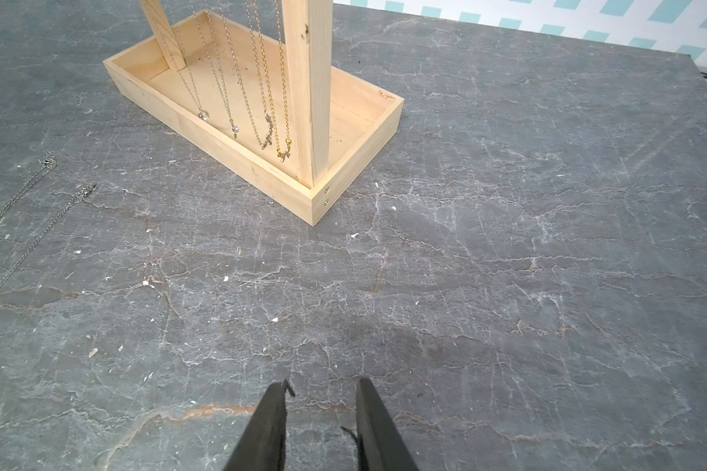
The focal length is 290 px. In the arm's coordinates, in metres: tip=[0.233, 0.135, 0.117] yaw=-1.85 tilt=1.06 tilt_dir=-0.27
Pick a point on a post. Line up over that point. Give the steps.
Post: at (310, 113)
Spot straight below the gripper: (323, 428)
Offset right in the image: about -0.009 m
Offset up in the image: about 0.162 m
Image right, in the arm's axes = (cos(yaw), sin(yaw)) = (cos(-1.85), sin(-1.85)) = (-0.276, -0.961)
Image up, in the arm's axes = (-sin(yaw), cos(yaw)) = (0.961, -0.276)
Move = offset right * image right + offset up * image up = -0.009 * (-0.276, -0.961) + 0.162 * (0.961, -0.276) = (0.158, -0.036) m
New position = tip + move = (0.233, 0.135) + (0.158, -0.036) = (0.391, 0.099) m
Length of the move = sqrt(0.158^2 + (-0.036)^2) = 0.162 m
Lined up to begin with (within 0.02 m)? 0.162 >= 0.02, so no
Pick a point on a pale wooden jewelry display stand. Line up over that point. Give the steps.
Pale wooden jewelry display stand: at (345, 115)
Spot straight below the gripper: (323, 428)
Offset right in the image: about 0.025 m
Offset up in the image: about 0.291 m
Image right, in the arm's axes = (cos(yaw), sin(yaw)) = (cos(-1.85), sin(-1.85)) = (-0.276, -0.961)
Image up, in the arm's axes = (-sin(yaw), cos(yaw)) = (0.961, -0.276)
Move = offset right * image right + offset up * image up = 0.025 * (-0.276, -0.961) + 0.291 * (0.961, -0.276) = (0.273, -0.104) m
New position = tip + move = (0.233, 0.135) + (0.273, -0.104) = (0.506, 0.031) m
Length of the move = sqrt(0.273^2 + (-0.104)^2) = 0.292 m
Lined up to begin with (within 0.02 m)? 0.292 >= 0.02, so no
